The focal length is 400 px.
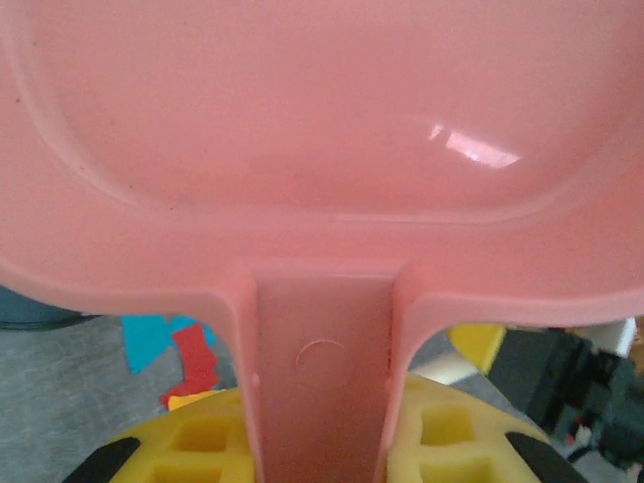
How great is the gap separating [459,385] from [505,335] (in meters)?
0.30

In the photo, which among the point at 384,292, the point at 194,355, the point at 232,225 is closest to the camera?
the point at 384,292

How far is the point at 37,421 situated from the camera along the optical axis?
31.7 cm

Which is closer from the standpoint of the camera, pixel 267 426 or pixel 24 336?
pixel 267 426

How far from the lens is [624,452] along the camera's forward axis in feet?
0.84

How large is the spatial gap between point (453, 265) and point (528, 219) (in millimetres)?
25

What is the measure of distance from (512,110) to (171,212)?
0.07m

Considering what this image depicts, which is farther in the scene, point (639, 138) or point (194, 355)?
point (194, 355)

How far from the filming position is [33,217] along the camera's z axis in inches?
2.66

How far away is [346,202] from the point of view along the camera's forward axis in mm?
84

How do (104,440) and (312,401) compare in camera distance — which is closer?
(312,401)

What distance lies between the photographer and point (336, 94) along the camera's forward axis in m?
0.08

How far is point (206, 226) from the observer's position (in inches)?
3.14

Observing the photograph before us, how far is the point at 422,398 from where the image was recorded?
7.1cm

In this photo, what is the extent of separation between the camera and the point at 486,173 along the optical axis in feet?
0.27

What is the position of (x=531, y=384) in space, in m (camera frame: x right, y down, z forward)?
(0.143, 0.095, 0.261)

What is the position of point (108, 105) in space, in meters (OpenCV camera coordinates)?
(-0.044, -0.029, 0.082)

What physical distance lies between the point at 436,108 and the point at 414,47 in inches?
0.48

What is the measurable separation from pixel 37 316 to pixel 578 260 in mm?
381

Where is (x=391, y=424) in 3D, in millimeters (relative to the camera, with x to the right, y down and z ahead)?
(12, 28, 61)

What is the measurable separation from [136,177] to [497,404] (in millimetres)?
605

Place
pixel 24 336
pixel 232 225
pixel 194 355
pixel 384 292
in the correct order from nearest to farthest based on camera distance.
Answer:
pixel 384 292
pixel 232 225
pixel 24 336
pixel 194 355

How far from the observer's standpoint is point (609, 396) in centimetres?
23.7
